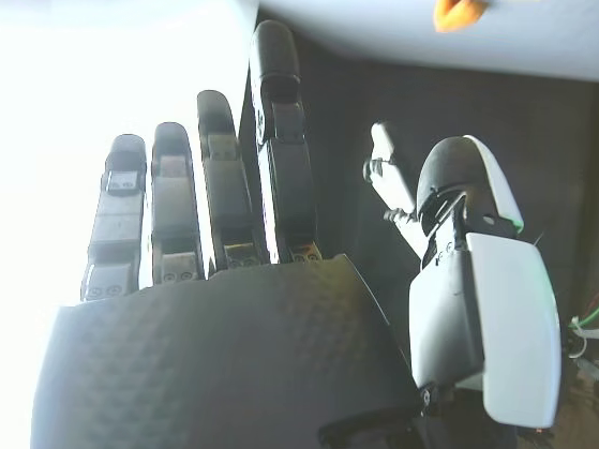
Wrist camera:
Query: What's the range from the camera to the spot at 370,93?
(A) 858 millimetres (B) 1753 millimetres
Result: A
Query: Checking: how far is the spot at 427,96 from my camera right now?
(A) 354 millimetres (B) 852 millimetres (C) 229 millimetres (D) 550 millimetres
Result: B
Query: I wonder if the spot at 592,194 is further away from the camera than the spot at 403,164.
(A) No (B) Yes
Result: B
Query: Depth to the spot at 427,135, please.
(A) 421 millimetres (B) 1777 millimetres (C) 3652 millimetres (D) 864 millimetres
Result: D
Query: Please give distance of the spot at 403,164 from the spot at 427,135.
(A) 565 millimetres (B) 404 millimetres
Result: A
Query: How far away does the spot at 417,94 sit from the point where this was shot?
(A) 1430 millimetres (B) 853 millimetres
Result: B
